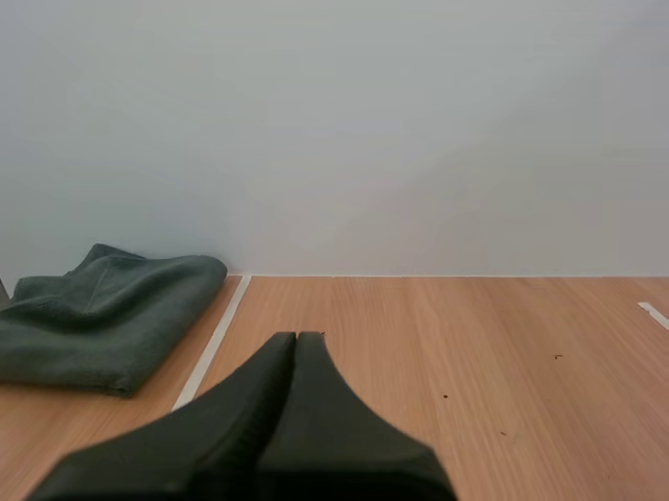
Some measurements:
quick q: the point at x=225, y=432 under 4.5 centimeters from the cam? no
camera to the point at x=389, y=350 distance pls
(in centimetres) Leave out the unit. 37.5
How far is the point at x=526, y=56 from me, looking through this camera, in centimetres? Leave out the unit. 38.4
In this picture, how far from the camera is the point at x=144, y=325, in centimetres? Leave out the unit. 37.1
What depth does the camera see the point at x=534, y=42 at, in centimetres? Leave out the unit. 37.8
Range to the point at x=312, y=117, in centimetres? Leave out the unit. 42.1
Estimate the camera's range to the point at x=139, y=306. (in centimetres) Leave out the unit. 40.0
